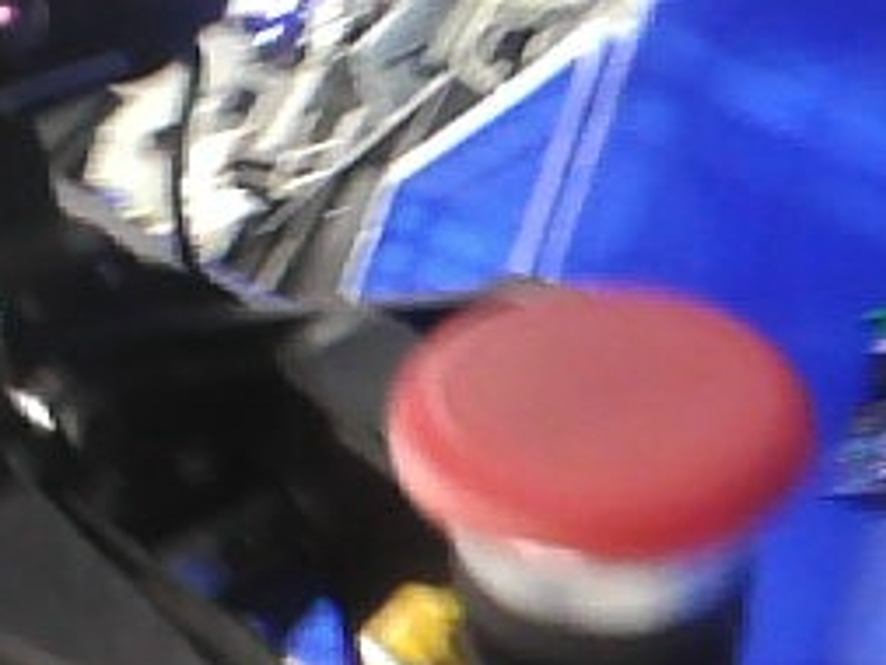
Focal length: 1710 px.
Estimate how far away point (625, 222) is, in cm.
65.1
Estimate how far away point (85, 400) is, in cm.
21.6
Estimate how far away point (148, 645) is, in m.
0.186
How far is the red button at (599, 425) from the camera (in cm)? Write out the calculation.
True span ≈ 3.7 cm
Endpoints: (390, 425), (810, 425)
Span in the image = 810 − 390 = 420 px
Distance = focal length × true span ÷ span in the image = 1710 × 3.7 ÷ 420 = 15.1 cm
